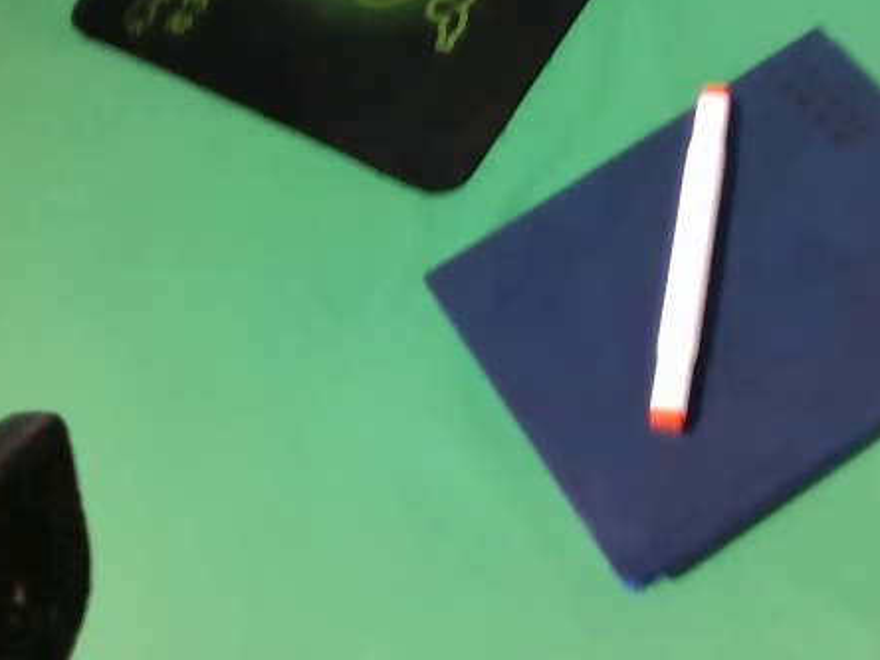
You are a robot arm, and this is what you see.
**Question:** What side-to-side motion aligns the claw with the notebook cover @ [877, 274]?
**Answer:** right 13.7 centimetres

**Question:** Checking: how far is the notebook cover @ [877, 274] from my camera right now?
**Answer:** 47.9 centimetres

